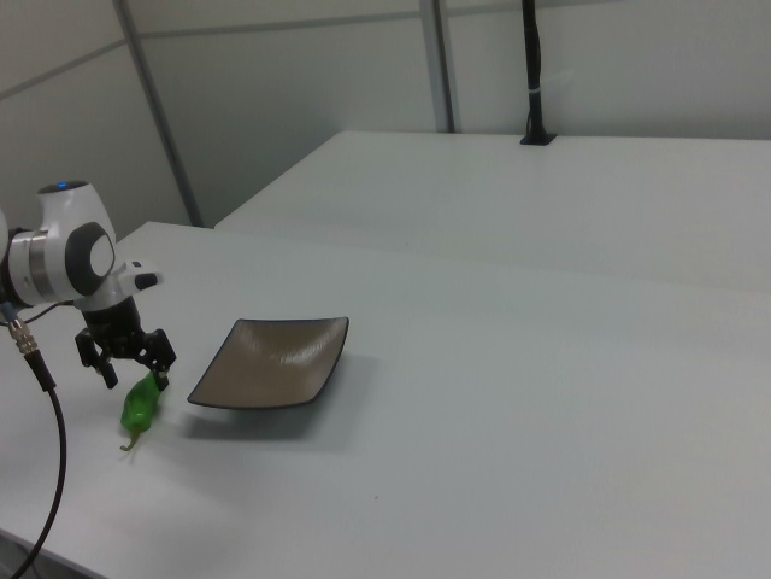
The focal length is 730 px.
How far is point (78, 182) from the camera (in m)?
1.008
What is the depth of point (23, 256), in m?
0.921
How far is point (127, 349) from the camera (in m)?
1.113
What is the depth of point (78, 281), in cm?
93.6
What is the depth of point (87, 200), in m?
0.995
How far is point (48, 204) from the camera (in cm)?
96.9
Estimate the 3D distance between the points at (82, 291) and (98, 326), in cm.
14.1
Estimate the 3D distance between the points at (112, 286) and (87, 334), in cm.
13.5
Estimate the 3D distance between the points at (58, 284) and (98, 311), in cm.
15.3
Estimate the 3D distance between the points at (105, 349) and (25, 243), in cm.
24.7
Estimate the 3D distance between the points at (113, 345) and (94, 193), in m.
0.246
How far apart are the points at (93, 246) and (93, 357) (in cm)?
28.5
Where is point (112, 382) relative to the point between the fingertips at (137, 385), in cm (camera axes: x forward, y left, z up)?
0.6, 4.3, 0.3
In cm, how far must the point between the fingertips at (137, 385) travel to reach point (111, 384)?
4.4
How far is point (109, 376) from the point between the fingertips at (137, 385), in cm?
4.8
